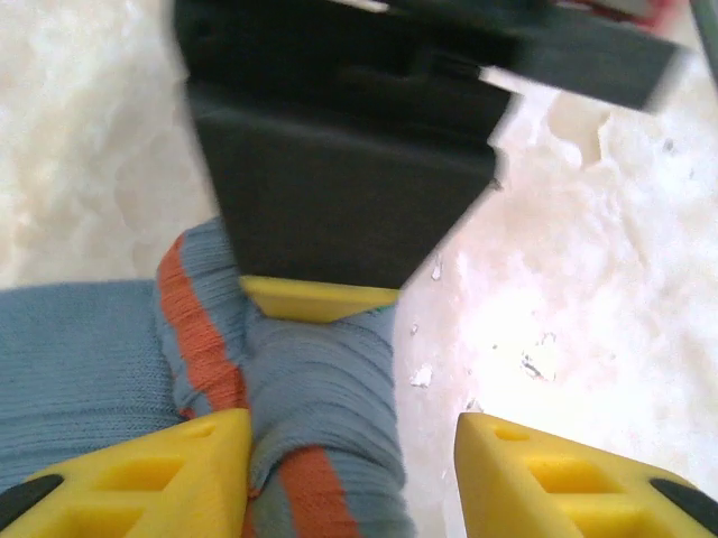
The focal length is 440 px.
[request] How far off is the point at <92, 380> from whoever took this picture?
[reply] 126 millimetres.
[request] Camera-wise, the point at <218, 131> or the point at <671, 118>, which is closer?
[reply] The point at <218, 131>.
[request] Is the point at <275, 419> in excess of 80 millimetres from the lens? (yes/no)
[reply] Yes.
